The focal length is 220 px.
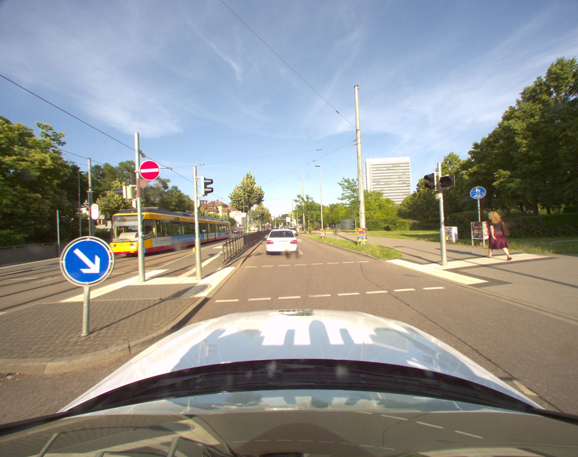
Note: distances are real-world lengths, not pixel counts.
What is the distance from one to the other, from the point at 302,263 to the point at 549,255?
8.59 meters

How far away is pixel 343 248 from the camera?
1450cm

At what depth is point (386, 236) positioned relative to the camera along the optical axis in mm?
21248

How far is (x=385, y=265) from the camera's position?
8125 mm

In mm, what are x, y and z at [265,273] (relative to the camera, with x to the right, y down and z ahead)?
(-951, 1571, 7475)

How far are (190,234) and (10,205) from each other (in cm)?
1407

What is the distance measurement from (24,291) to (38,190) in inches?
968

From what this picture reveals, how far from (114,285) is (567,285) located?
10.8m

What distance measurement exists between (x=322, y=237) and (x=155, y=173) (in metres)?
20.8

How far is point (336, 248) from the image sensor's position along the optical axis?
15.1 meters

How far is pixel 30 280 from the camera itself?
762 centimetres

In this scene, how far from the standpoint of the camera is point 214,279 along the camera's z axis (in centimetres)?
656

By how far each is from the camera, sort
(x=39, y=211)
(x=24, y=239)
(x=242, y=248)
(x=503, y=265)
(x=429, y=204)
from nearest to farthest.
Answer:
1. (x=503, y=265)
2. (x=242, y=248)
3. (x=24, y=239)
4. (x=39, y=211)
5. (x=429, y=204)

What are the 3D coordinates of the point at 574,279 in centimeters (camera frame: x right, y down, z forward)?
(622, 115, 478)

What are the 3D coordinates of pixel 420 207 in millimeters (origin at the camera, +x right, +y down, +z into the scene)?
(33175, -5175, 56539)

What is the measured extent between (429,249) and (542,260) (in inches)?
171

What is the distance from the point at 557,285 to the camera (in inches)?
180

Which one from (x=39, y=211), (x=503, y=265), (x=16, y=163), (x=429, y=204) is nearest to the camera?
(x=503, y=265)

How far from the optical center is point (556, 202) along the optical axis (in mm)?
15534

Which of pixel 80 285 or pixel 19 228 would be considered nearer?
pixel 80 285

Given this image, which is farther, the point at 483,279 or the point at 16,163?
the point at 16,163

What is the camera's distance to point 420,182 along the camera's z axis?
65890mm
